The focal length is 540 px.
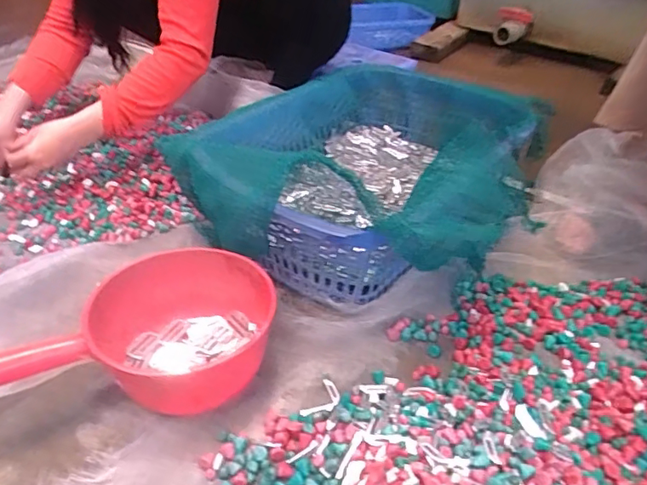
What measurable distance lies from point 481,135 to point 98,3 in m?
0.716

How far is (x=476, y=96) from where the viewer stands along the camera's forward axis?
34.21 inches

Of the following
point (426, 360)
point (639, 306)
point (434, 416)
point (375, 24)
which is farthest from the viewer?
point (375, 24)

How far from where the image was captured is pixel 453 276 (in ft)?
2.242

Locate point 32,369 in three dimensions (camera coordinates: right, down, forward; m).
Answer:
(-0.266, 0.117, 0.496)

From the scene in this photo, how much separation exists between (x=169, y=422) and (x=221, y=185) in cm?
26.1

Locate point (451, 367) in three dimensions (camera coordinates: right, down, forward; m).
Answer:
(0.146, 0.142, 0.618)

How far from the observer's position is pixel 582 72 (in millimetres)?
2320

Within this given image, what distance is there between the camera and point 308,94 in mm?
845

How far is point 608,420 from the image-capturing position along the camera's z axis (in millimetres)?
557

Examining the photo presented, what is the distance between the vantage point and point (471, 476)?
1.552 feet

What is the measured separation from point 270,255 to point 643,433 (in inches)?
17.82

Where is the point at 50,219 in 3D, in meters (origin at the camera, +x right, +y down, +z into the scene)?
(-0.409, -0.035, 0.811)

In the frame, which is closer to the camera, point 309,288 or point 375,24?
point 309,288

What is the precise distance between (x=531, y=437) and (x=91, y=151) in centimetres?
78.4

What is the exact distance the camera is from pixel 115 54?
0.975 meters

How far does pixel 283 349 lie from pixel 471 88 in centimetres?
53.0

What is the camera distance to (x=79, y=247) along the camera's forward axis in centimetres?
74.2

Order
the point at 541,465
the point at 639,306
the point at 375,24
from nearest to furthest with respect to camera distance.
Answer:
the point at 541,465
the point at 639,306
the point at 375,24

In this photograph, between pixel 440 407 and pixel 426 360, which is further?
pixel 426 360

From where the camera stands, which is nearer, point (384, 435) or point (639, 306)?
point (384, 435)

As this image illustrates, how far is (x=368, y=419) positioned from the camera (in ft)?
1.785

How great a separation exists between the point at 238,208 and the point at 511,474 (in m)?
0.379
